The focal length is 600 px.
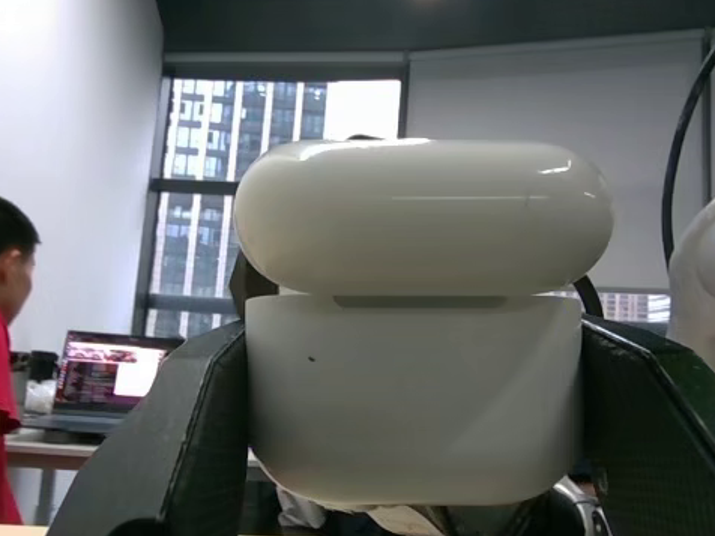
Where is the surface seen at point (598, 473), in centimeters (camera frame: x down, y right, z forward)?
(3.1, 3.6, 8.7)

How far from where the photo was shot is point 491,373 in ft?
0.284

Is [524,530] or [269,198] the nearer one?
[269,198]

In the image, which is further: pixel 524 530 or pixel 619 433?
pixel 524 530

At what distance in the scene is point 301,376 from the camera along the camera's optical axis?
0.291ft

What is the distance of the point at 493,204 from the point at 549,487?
43 millimetres

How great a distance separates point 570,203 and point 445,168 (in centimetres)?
1.7

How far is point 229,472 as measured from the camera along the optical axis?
0.079 m

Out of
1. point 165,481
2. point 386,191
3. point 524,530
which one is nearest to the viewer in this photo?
point 165,481

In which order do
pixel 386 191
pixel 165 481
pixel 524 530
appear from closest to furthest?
pixel 165 481 < pixel 386 191 < pixel 524 530

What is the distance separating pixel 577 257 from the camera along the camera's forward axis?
8.3 cm

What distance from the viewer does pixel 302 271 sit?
3.32 inches

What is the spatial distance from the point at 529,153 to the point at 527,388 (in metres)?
0.034

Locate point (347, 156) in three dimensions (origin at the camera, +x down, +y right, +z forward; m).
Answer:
(-0.015, -0.001, 0.083)

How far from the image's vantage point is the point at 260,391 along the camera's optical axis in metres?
0.091

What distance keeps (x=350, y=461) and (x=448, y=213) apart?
0.127ft

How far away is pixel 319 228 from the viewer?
81 millimetres

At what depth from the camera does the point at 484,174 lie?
0.081 metres

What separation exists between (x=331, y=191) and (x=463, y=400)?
0.036 meters

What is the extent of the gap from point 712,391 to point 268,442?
0.061 m

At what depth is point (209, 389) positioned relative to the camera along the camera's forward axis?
0.076 m

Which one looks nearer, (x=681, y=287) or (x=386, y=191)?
(x=386, y=191)

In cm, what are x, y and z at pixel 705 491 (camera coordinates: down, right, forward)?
(2.4, 3.7, 6.2)
